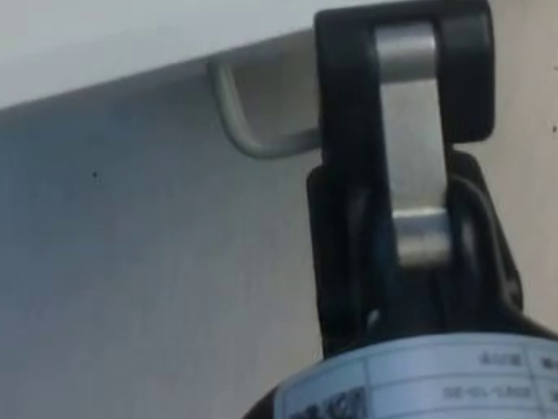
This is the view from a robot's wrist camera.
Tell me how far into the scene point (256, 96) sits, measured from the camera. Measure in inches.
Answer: Depth: 20.8 inches.
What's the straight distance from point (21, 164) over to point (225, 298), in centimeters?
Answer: Best guess: 13.2 centimeters.
